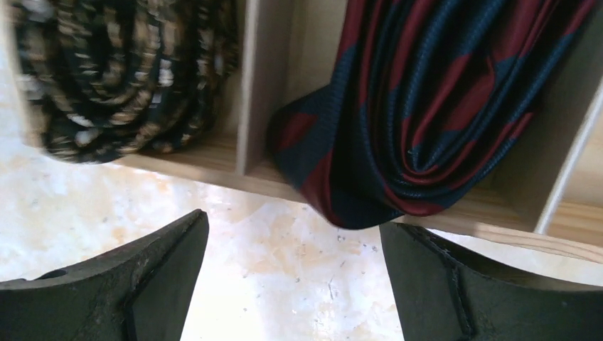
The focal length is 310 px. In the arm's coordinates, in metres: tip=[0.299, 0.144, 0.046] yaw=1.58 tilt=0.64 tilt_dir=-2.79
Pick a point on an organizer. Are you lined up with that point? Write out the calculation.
Organizer: at (532, 207)
Going straight down, the gripper lands at: (306, 195)
Offset right in the image ≈ 0.093 m
Offset up in the image ≈ 0.019 m (as if seen from straight overhead; perspective puts the point's pixel below the landing spot)
Image right, in the arm's axes = (cos(yaw), sin(yaw)) = (cos(1.58), sin(1.58)) = (-0.009, 1.000)
Image up, in the arm's axes = (-sin(yaw), cos(yaw)) = (-1.000, -0.009)
Move = offset right · image right + offset up · image up = 0.093 · (-0.009, 1.000) + 0.019 · (-1.000, -0.009) = (-0.020, 0.093) m
Target = tip + move = (0.299, 0.144) + (-0.020, 0.093) = (0.279, 0.237) m
Distance to move = √((-0.020)² + 0.093²) = 0.095 m
Lined up (within 0.02 m)? 0.095 ≥ 0.02, so no
